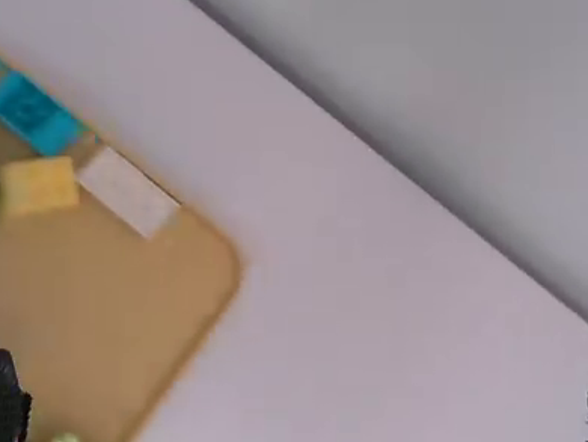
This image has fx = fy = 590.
[request] To make more packing room between the gripper and the white plastic block @ (109, 175), which direction should the white plastic block @ (109, 175) be pushed, as seen from the camera, left or right?
[reply] Left.
[request] Swiping the white plastic block @ (109, 175) away from the gripper: left or right, from the camera's view?
[reply] Left.
